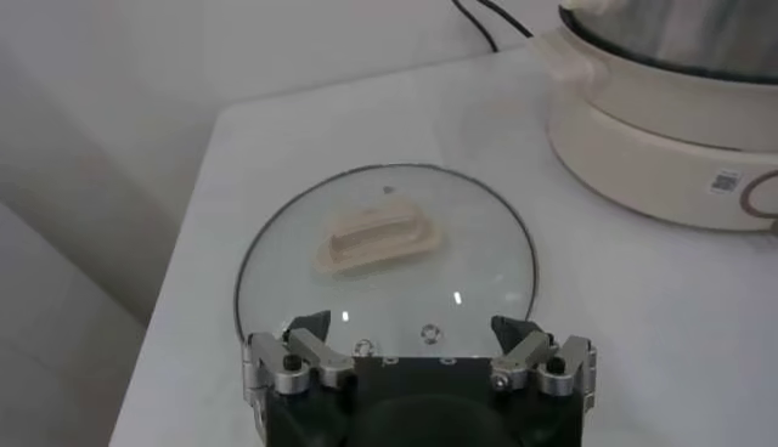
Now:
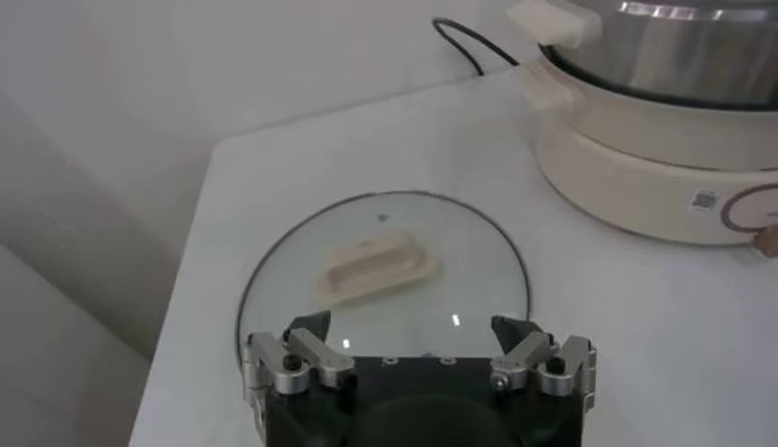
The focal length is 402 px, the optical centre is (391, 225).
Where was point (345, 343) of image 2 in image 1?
[345, 315]
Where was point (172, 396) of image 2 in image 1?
[167, 357]
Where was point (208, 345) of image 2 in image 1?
[205, 309]
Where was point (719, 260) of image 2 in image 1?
[733, 246]
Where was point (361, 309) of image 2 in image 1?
[363, 279]
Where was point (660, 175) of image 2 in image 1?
[680, 154]
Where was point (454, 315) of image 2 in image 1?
[456, 292]
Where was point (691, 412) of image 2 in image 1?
[696, 396]
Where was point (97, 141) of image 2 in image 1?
[99, 101]
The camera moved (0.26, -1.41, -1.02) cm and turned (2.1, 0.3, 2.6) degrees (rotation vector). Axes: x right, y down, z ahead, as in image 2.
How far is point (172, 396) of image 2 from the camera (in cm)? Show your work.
Same point in image 1: (167, 357)
Lens distortion: small
Without the rotation = (167, 357) rotated by (-2.1, -0.3, -2.6) degrees = (168, 384)
Disparity in y = 384 - 396 = -12 px
Pixels from centre = 384 - 225 = 159 px
Depth = (focal length * move down - pixels from centre * move ahead) / disparity = (402 * (-1.41) - 159 * (-1.02)) / (-12) = (-566.82 - (-162.18)) / (-12) = -404.64 / (-12) = 33.7 cm
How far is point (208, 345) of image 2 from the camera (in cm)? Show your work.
Same point in image 1: (205, 309)
Lens distortion: small
Without the rotation = (205, 309) rotated by (-2.1, -0.3, -2.6) degrees = (205, 333)
Disparity in y = 333 - 345 = -12 px
Pixels from centre = 333 - 225 = 108 px
Depth = (focal length * move down - pixels from centre * move ahead) / disparity = (402 * (-1.41) - 108 * (-1.02)) / (-12) = (-566.82 - (-110.16)) / (-12) = -456.66 / (-12) = 38.1 cm
